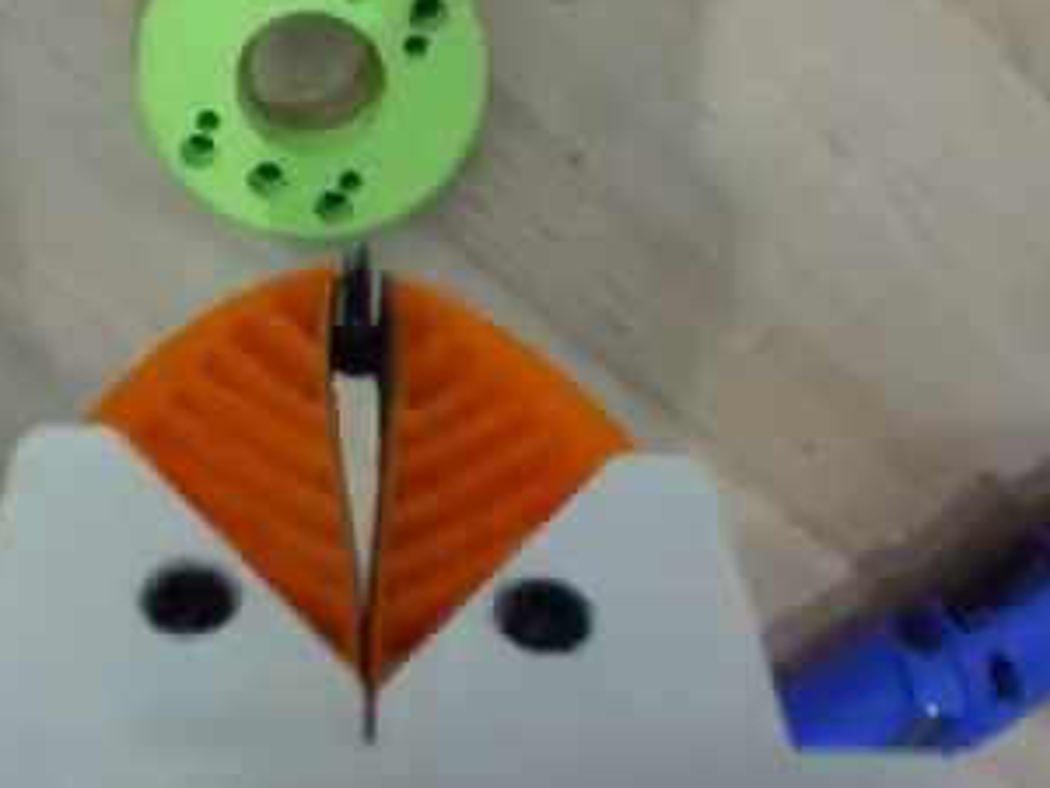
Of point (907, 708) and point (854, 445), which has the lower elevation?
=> Point (854, 445) is lower.
